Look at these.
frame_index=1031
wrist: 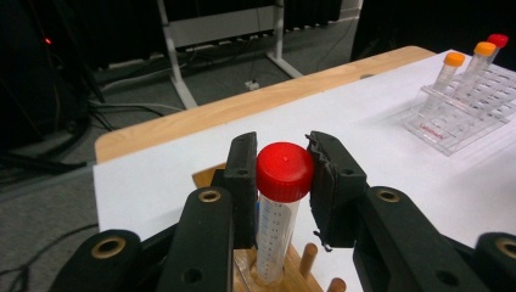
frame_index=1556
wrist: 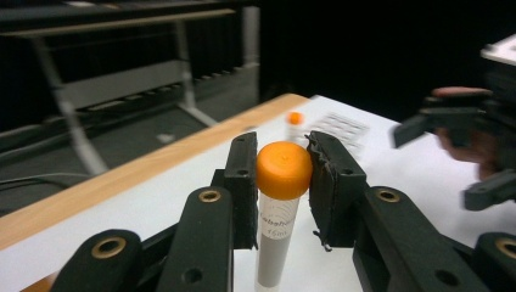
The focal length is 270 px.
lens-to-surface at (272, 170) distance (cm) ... 9
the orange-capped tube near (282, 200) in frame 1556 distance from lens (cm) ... 9
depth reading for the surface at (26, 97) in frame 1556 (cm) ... 169
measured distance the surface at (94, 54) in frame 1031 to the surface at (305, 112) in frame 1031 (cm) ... 193
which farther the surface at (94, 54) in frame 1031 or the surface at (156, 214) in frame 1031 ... surface at (94, 54) in frame 1031
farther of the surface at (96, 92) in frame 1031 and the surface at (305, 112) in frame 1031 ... surface at (96, 92) in frame 1031
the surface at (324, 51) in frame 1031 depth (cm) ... 213
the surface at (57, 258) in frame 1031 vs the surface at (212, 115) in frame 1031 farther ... surface at (57, 258) in frame 1031
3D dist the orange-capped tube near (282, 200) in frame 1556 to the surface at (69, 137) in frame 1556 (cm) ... 203
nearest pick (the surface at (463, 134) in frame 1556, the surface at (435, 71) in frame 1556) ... surface at (463, 134) in frame 1556
